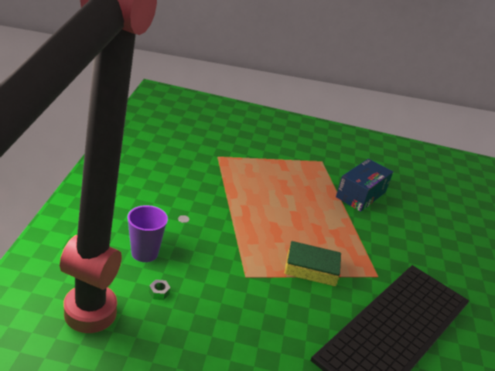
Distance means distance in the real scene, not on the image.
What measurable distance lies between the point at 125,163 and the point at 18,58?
8.916ft

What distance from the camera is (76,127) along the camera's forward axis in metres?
3.14

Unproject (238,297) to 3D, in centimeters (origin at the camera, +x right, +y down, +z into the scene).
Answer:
(-1.6, 20.7, 107.2)

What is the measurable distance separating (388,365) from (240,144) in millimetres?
723

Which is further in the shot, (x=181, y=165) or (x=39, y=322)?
(x=181, y=165)

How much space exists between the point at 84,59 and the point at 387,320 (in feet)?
2.36

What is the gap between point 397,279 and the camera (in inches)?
45.90

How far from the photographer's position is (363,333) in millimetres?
1028

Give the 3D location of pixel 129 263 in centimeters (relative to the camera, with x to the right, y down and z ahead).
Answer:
(-22.2, 14.6, 110.0)

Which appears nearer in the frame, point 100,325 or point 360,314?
point 100,325

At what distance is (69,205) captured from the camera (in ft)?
3.96

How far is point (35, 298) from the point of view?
993 mm

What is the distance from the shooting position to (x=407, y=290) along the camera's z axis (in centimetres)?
114.1

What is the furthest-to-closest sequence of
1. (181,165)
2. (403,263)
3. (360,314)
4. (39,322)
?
(181,165)
(403,263)
(360,314)
(39,322)

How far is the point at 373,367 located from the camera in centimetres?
97.3

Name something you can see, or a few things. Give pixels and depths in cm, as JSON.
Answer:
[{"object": "nut", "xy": [159, 293], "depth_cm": 102.7}, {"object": "box", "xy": [363, 184], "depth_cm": 133.9}]

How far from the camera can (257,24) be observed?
13.029 ft

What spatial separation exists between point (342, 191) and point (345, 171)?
137 mm
